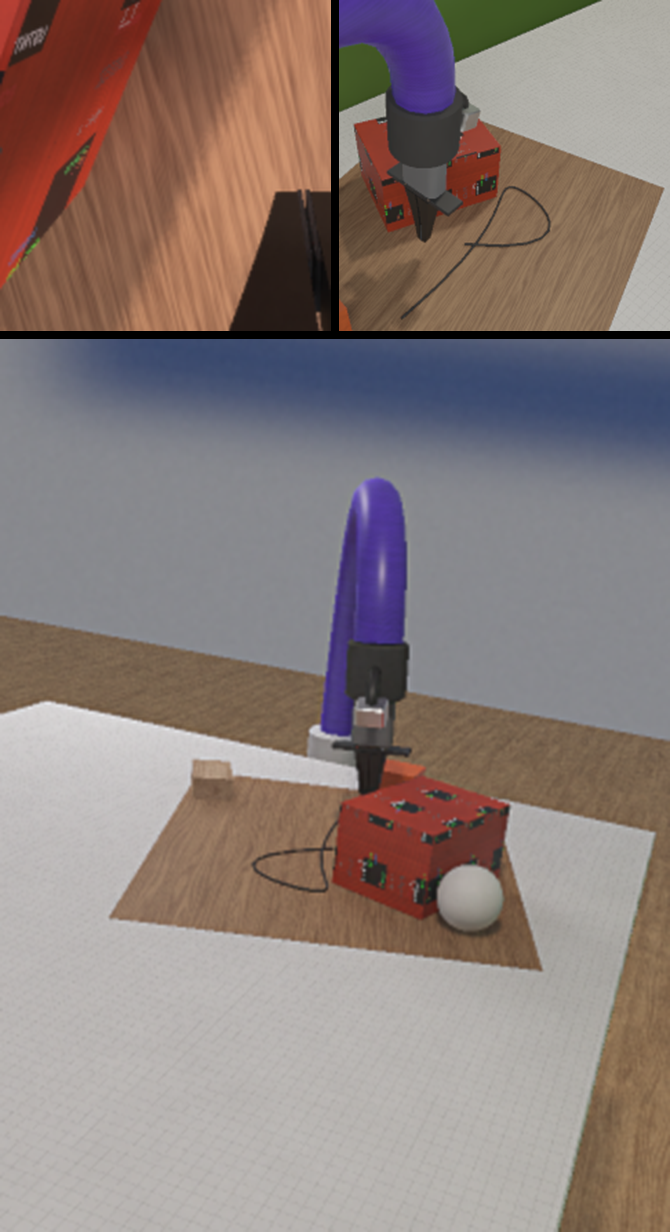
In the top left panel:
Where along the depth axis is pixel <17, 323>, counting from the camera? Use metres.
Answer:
0.207 m or so.
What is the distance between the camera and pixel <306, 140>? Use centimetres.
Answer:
17.0 cm from the camera.
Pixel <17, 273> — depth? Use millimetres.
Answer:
Looks like 201 mm.
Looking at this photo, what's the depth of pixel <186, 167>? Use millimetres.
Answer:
Roughly 179 mm.
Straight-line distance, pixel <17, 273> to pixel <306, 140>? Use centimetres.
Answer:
roughly 9.2 cm
